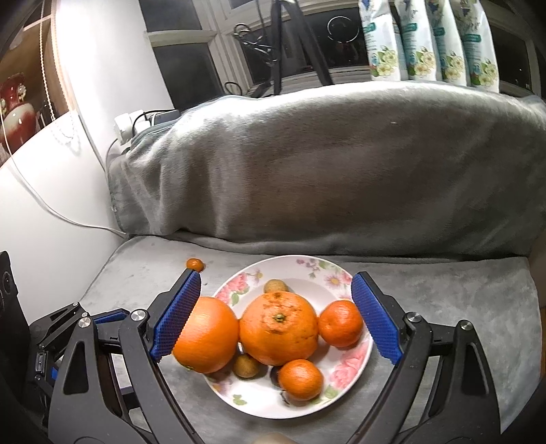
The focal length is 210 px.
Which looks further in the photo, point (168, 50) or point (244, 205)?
point (168, 50)

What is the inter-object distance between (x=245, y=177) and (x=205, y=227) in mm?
173

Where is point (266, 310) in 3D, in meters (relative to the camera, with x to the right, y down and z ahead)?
(-0.007, 0.079, 0.164)

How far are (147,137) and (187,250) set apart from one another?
211 mm

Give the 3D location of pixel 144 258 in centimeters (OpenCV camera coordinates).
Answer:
(-27.5, 8.9, 37.9)

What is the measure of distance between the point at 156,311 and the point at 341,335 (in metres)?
0.133

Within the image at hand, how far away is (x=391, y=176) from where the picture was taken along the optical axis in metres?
0.171

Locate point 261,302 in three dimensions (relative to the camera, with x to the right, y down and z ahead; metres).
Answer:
(-0.011, 0.076, 0.174)

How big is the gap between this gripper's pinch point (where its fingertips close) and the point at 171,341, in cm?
7.6

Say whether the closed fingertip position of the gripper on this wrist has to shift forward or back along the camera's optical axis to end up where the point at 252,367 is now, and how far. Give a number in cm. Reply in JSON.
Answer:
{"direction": "forward", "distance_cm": 2.9}

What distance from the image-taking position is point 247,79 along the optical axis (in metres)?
0.866

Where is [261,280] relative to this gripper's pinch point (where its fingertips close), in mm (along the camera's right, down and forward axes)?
(-16, 40, 113)

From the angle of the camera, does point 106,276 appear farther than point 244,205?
Yes

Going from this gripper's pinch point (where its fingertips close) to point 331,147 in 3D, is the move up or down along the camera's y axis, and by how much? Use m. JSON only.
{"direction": "up", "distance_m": 0.099}

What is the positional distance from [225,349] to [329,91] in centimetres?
23.9

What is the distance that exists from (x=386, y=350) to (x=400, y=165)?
15.6 centimetres

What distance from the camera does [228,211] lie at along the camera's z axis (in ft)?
0.940

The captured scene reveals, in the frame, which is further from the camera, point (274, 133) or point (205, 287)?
point (205, 287)

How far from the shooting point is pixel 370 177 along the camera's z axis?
0.181m

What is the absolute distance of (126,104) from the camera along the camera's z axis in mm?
421

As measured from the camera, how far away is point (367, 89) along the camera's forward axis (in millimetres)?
144

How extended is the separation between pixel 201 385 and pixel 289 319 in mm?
137

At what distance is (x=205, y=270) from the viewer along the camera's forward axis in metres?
0.307

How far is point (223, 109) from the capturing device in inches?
8.42

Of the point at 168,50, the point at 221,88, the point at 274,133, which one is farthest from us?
the point at 221,88

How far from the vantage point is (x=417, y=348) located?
4.9cm

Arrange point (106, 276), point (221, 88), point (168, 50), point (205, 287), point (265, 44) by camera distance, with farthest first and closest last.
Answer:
point (221, 88) > point (168, 50) > point (106, 276) > point (205, 287) > point (265, 44)
